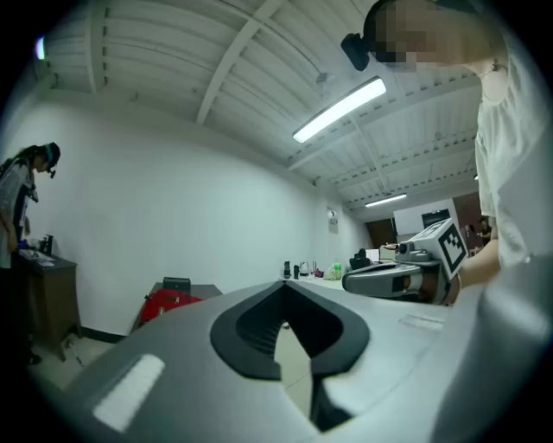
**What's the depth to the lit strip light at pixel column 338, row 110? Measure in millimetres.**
1023

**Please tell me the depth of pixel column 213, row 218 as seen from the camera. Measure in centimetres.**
139.4

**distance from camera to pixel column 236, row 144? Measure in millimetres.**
1728

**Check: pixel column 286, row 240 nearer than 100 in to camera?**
Yep

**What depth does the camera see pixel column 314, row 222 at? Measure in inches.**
105.8

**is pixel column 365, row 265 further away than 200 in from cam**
Nope

